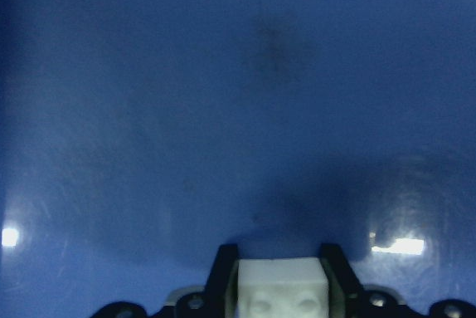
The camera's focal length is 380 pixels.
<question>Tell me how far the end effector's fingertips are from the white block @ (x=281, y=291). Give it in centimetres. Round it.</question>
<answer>2 centimetres</answer>
